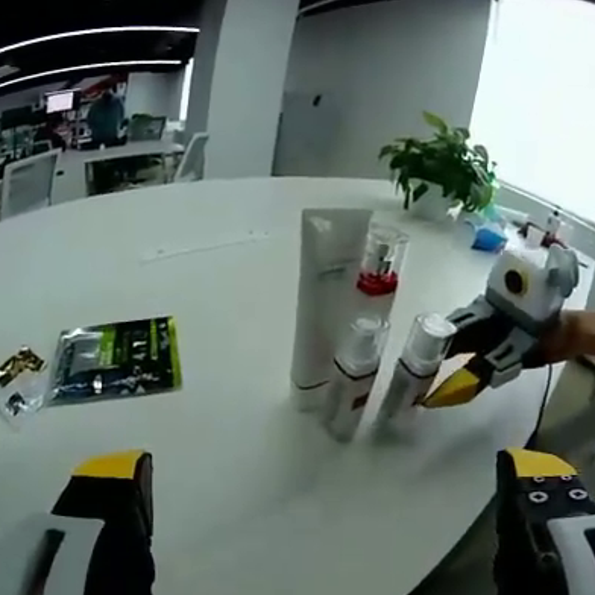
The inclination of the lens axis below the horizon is 31°.
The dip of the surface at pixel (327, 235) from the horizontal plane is 84°.
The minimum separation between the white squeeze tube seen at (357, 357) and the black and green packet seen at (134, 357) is 0.143 m.
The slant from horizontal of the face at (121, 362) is 1°.
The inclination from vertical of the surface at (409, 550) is 90°.
